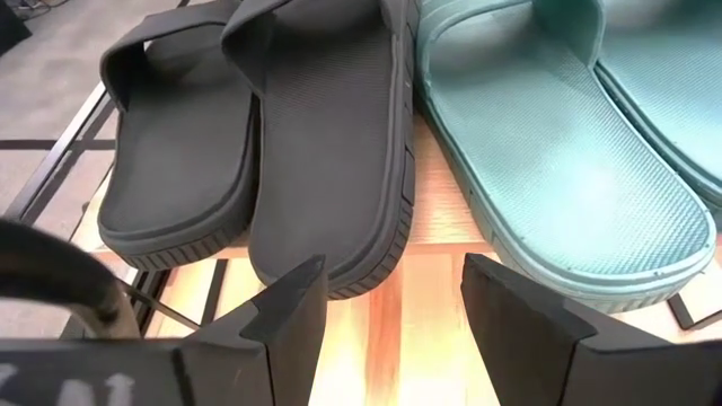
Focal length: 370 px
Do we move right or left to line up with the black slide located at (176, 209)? Left
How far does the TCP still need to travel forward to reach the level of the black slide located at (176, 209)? Roughly 70 millimeters
